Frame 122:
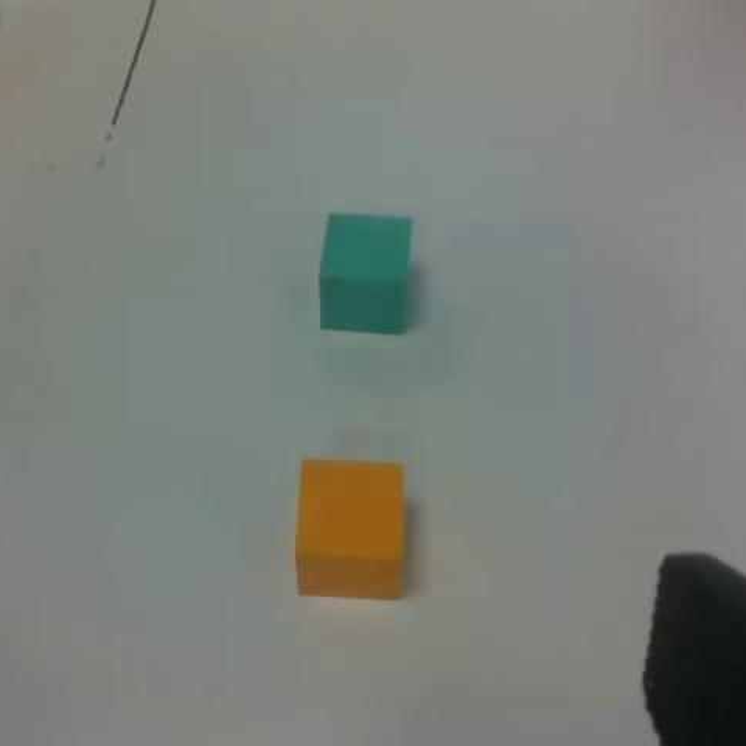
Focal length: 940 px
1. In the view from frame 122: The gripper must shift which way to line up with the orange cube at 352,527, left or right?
Going by the photo, right.
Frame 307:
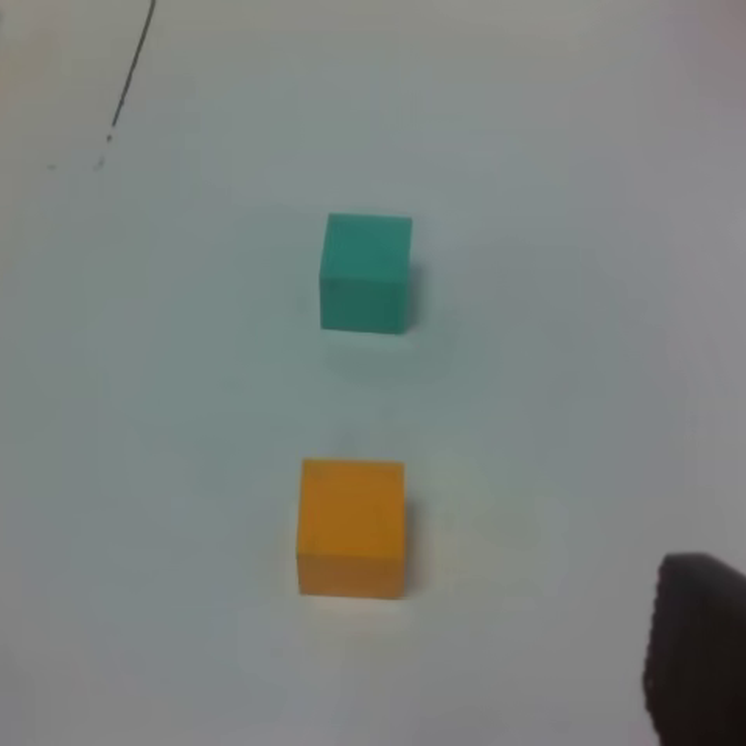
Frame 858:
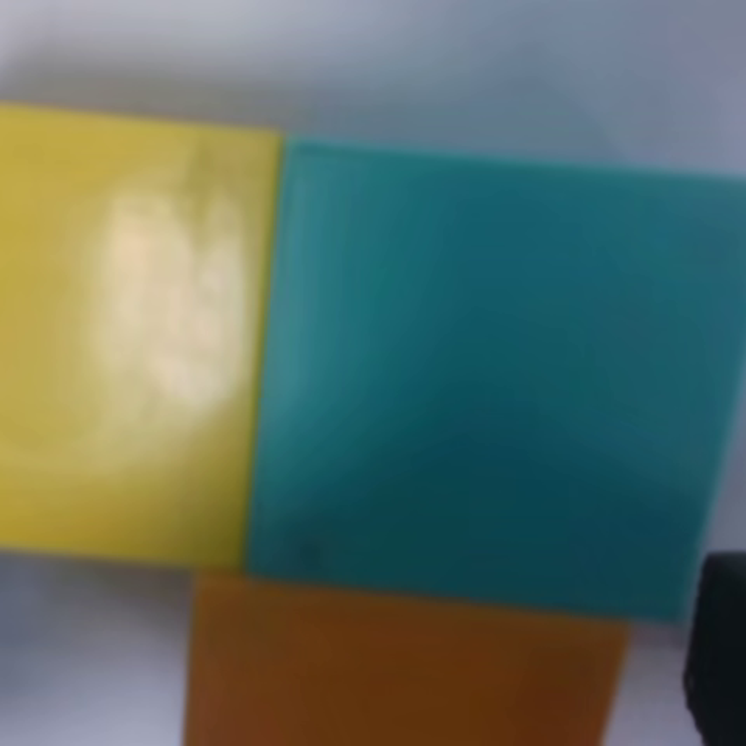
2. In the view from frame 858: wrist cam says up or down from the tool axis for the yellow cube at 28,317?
It has to go up to point at the yellow cube at 28,317.
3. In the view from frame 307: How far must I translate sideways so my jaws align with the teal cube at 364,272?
0.048 m right, approximately.
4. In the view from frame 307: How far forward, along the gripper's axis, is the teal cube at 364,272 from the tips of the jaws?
Looks like 0.314 m.
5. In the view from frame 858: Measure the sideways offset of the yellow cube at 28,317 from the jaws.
Maybe 0.027 m left.
